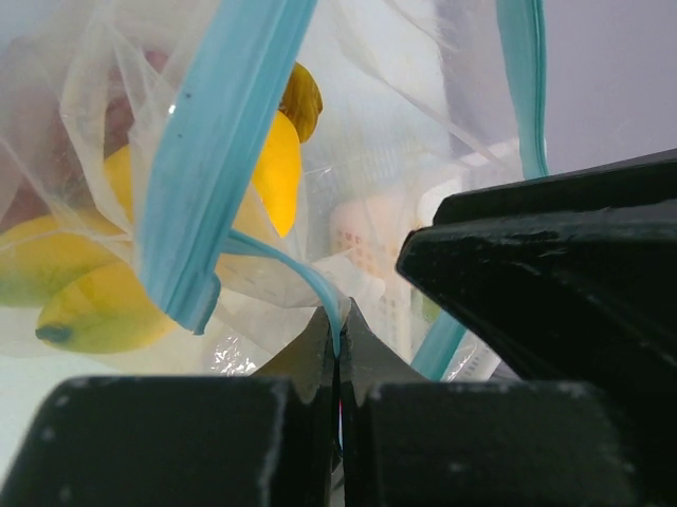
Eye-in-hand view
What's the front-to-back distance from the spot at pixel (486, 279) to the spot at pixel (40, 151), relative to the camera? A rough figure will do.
Approximately 9 centimetres.
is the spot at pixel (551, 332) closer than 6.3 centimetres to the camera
No.
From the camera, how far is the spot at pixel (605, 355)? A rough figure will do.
Approximately 8 centimetres.
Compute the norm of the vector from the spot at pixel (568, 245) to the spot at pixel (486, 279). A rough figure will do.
Approximately 2 centimetres.
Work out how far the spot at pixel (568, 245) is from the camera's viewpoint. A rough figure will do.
Approximately 8 centimetres.
